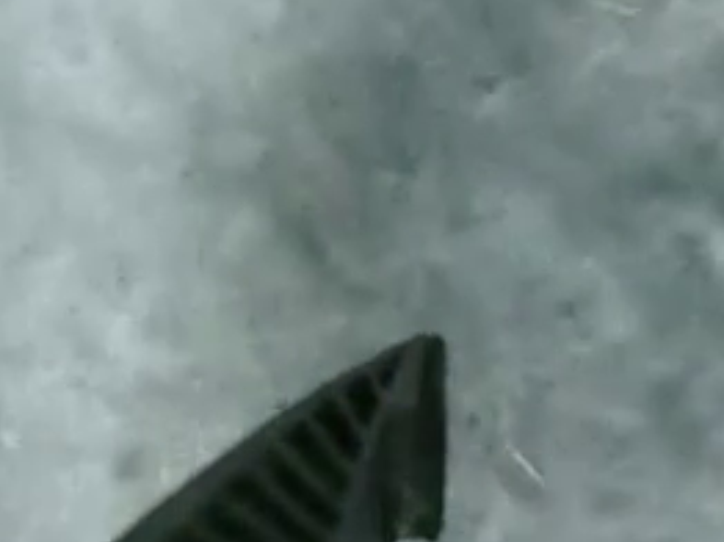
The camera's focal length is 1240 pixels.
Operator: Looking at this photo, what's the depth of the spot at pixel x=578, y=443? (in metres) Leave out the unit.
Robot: 0.16
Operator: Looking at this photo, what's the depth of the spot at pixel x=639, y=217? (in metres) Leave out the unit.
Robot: 0.15
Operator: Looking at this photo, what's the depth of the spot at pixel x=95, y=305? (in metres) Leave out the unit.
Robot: 0.19
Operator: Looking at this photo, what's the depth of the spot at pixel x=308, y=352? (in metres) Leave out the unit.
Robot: 0.18
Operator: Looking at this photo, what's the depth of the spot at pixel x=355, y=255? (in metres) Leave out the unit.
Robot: 0.17
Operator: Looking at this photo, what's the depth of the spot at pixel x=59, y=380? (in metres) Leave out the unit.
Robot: 0.20
